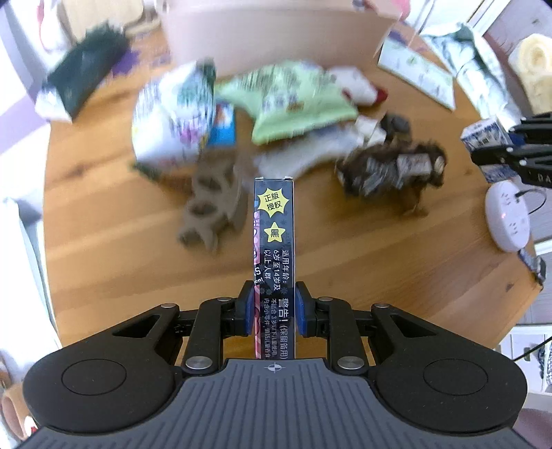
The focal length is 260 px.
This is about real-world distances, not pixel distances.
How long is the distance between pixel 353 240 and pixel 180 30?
28.7 centimetres

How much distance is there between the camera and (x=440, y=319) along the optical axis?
0.251m

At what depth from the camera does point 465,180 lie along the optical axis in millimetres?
304

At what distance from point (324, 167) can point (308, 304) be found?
203 mm

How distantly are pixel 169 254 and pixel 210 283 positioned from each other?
52mm

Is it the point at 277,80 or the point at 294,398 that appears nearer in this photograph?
the point at 294,398

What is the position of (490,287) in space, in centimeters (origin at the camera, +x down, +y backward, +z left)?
(7.9, -26.9, -31.1)

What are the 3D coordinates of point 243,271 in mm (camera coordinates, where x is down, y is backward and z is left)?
(38, -248, 30)

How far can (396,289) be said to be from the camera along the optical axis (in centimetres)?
25.7

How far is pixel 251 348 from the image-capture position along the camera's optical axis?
225 millimetres

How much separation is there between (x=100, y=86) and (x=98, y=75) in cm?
2.1

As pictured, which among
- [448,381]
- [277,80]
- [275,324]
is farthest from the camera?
[277,80]

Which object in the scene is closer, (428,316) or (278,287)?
(278,287)

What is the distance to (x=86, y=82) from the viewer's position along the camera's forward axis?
0.256 meters

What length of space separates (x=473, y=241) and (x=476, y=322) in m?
0.112

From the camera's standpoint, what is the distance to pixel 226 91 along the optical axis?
23.0cm

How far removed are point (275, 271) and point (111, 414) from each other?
0.112 metres

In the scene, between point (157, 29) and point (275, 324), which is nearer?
point (275, 324)

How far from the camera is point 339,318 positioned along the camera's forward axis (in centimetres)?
8.7

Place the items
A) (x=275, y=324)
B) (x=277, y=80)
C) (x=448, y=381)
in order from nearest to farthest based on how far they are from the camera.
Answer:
(x=448, y=381) → (x=275, y=324) → (x=277, y=80)

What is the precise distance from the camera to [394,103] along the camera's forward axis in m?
0.315

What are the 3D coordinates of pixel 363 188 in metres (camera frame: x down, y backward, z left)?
(-0.038, -0.212, -0.076)

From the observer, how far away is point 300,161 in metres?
0.262
